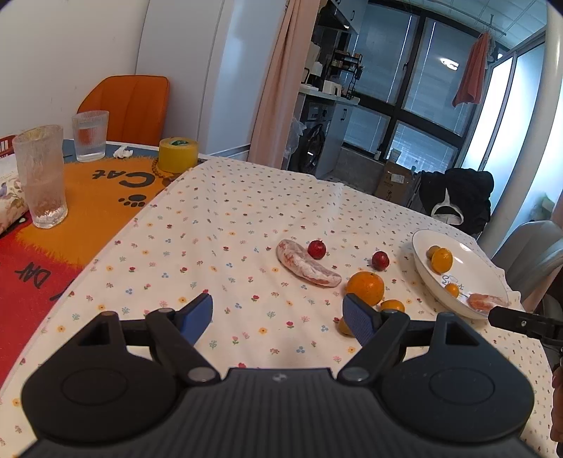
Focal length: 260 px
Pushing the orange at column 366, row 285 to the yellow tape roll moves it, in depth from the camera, farther
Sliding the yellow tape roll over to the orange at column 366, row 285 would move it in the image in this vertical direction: down.
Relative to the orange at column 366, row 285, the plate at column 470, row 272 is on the right in the image.
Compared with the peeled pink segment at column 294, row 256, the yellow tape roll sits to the left in the photo.
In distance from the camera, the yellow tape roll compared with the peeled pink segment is farther.
